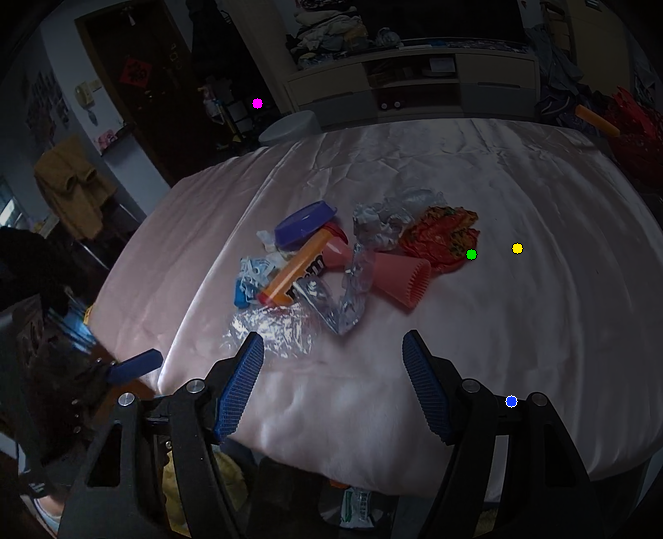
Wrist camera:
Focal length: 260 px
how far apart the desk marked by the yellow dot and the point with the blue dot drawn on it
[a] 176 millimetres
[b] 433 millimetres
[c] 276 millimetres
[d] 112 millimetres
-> a
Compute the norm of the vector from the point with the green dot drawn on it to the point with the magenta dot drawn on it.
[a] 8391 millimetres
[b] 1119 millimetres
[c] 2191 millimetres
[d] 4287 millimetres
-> c
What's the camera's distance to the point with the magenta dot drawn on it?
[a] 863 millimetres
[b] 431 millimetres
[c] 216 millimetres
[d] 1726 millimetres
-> d
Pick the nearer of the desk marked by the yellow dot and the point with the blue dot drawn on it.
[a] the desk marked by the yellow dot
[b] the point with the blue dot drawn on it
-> b
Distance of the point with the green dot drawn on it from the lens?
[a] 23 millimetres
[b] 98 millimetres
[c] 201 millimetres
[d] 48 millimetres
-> c
